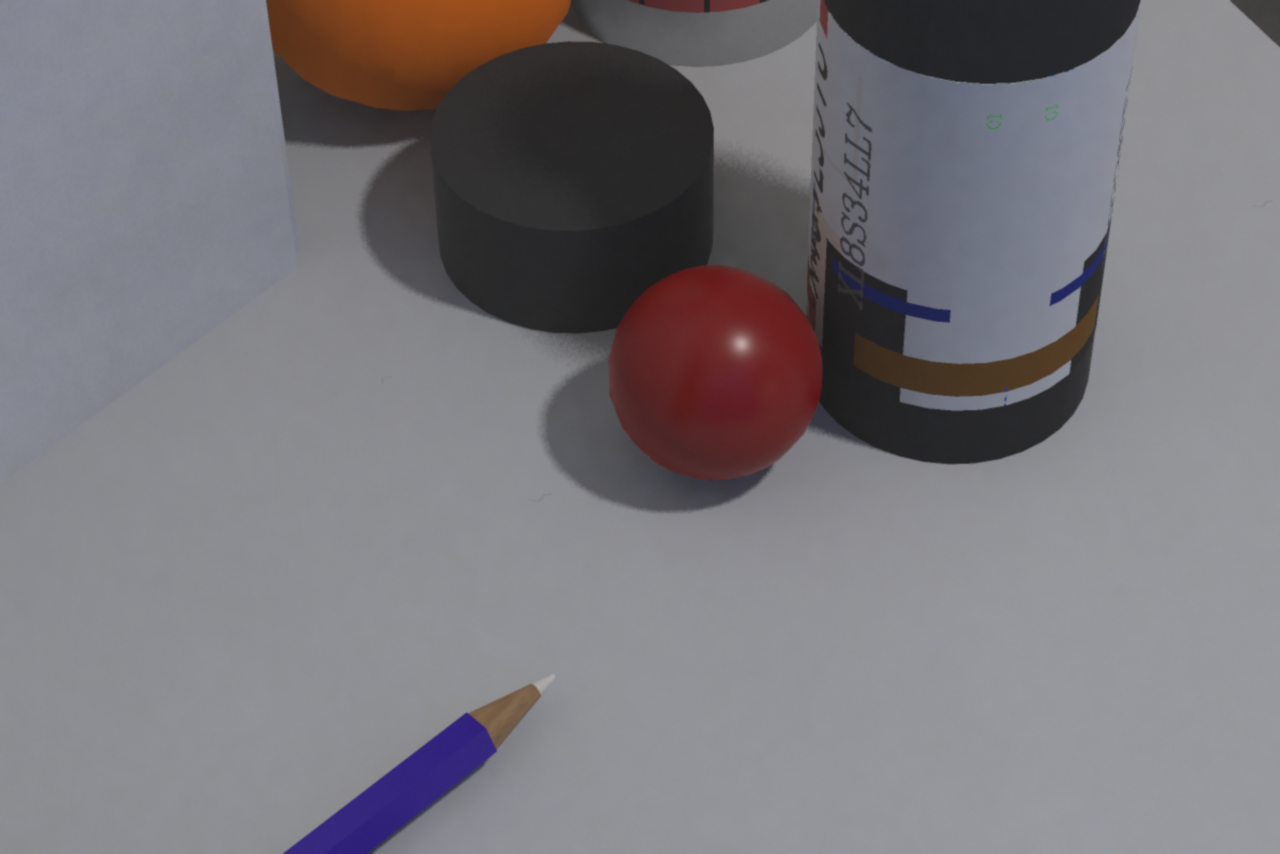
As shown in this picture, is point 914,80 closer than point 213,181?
Yes

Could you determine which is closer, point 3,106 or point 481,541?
point 3,106

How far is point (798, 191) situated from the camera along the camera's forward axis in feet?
2.019

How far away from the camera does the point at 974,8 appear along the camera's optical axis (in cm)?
48.3

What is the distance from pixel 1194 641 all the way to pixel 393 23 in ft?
0.650

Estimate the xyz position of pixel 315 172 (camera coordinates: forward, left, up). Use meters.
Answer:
(0.621, 0.068, 0.053)

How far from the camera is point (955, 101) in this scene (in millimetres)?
498

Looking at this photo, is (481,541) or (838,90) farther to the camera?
(481,541)

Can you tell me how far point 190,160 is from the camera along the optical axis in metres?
0.559

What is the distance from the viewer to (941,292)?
1.740 feet

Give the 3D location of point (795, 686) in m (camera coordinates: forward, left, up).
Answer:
(0.528, -0.028, -0.046)

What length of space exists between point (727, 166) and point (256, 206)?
10.2cm

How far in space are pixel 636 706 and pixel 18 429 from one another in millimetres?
130

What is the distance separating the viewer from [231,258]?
58.4 centimetres

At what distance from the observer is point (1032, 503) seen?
0.556m

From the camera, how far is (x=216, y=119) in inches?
22.01

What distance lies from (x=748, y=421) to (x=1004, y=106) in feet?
0.252
